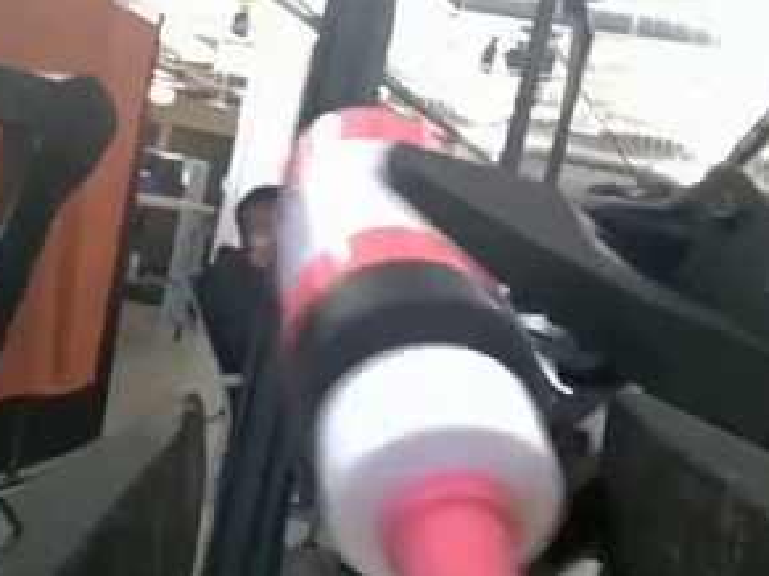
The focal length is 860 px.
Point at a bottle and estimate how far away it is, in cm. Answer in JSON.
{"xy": [413, 368], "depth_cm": 10.0}
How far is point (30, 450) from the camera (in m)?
3.046
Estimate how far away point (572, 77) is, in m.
2.461
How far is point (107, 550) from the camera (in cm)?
7.1
